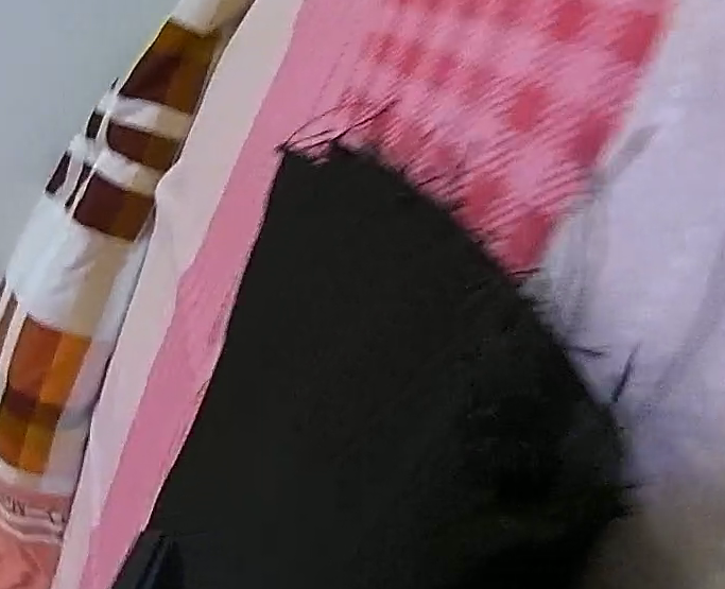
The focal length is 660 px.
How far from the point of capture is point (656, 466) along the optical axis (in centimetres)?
9.8

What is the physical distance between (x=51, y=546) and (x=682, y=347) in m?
0.747

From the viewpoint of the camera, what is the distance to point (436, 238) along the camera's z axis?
0.169 meters

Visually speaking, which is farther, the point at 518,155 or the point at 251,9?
the point at 251,9

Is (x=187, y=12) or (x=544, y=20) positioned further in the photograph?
(x=187, y=12)

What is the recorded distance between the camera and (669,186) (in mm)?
111

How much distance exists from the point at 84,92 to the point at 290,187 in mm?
530

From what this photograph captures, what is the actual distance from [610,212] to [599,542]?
63 mm

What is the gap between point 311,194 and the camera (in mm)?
227

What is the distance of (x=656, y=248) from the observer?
0.111m

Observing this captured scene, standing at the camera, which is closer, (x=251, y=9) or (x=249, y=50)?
(x=249, y=50)

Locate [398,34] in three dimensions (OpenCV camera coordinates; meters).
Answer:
(0.014, -0.100, 0.237)

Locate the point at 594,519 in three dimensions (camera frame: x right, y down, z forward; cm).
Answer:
(4.0, 3.8, 10.3)

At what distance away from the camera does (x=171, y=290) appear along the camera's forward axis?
1.493 ft

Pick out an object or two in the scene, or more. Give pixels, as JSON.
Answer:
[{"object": "pants", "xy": [392, 443]}]

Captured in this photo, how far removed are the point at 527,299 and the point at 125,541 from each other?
0.345 m

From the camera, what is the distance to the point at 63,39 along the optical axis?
2.045ft

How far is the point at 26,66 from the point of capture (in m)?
0.619
